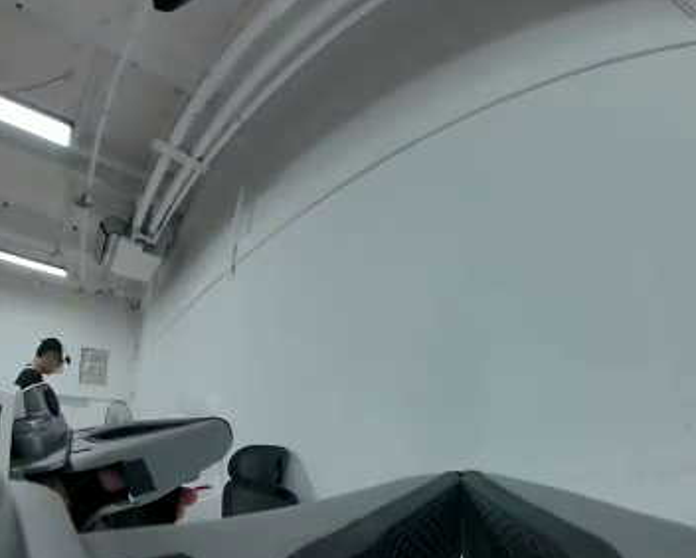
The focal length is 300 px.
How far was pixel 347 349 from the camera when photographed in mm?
999

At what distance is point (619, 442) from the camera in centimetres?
34.9

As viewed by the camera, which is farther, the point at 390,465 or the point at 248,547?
the point at 390,465

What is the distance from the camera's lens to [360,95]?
5.178ft

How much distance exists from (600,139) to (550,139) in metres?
0.14

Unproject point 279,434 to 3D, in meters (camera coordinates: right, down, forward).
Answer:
(-0.308, 0.609, 1.170)

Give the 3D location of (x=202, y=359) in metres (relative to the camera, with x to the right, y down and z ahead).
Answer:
(-1.011, 0.505, 2.061)

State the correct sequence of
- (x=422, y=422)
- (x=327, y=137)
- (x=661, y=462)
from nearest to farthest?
(x=661, y=462), (x=422, y=422), (x=327, y=137)

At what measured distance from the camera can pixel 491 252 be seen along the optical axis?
707 mm

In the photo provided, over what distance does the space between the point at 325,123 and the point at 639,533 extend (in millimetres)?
1988

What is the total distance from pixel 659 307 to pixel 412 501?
2.112 feet

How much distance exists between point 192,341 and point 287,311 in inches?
54.98

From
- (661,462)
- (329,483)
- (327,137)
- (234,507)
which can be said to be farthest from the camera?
(327,137)

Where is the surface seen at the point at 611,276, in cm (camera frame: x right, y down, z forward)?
(53.7, -2.6, 46.2)

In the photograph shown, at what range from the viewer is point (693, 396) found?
0.883 ft

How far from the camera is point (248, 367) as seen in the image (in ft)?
4.94

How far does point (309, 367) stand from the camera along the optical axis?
112.8 centimetres

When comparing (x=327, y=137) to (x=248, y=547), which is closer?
(x=248, y=547)

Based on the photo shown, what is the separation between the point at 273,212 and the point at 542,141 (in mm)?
1445

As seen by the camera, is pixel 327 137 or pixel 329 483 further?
pixel 327 137

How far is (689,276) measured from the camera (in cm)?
33.6

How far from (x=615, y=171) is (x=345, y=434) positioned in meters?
1.08

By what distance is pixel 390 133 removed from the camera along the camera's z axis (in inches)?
48.47
